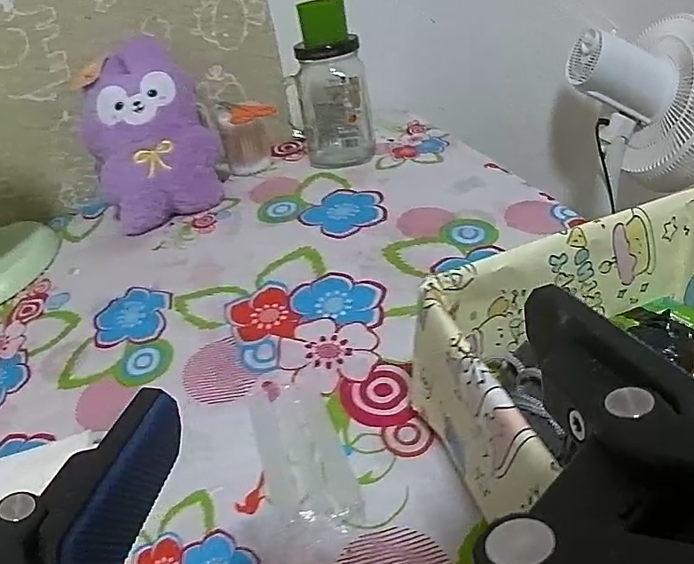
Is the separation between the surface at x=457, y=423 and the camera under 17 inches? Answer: Yep.
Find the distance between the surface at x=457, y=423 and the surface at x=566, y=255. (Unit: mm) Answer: 103
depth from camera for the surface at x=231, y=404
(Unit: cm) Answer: 34
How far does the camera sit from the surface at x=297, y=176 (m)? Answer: 0.62
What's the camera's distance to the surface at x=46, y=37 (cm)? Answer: 54
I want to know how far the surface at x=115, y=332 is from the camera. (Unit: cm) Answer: 43
